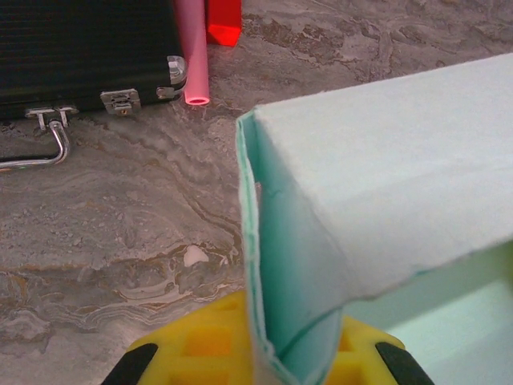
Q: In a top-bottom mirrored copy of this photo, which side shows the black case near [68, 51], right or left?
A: Left.
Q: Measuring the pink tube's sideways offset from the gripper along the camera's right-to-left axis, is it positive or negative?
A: Positive.
